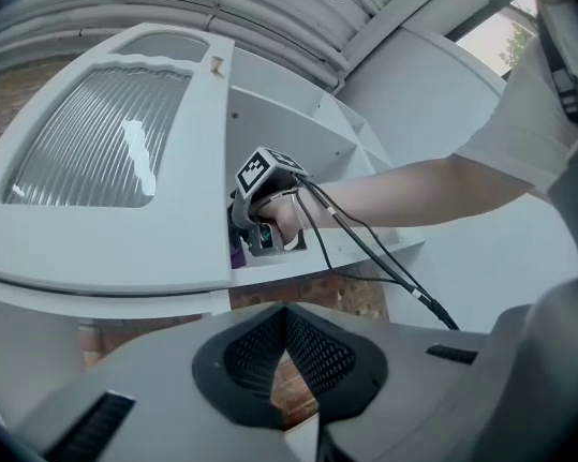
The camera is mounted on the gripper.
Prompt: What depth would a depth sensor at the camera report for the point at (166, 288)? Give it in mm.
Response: 92

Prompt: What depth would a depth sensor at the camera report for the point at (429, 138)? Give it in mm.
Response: 667

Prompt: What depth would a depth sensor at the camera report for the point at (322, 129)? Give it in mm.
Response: 357

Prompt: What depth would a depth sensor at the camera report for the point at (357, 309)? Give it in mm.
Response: 657

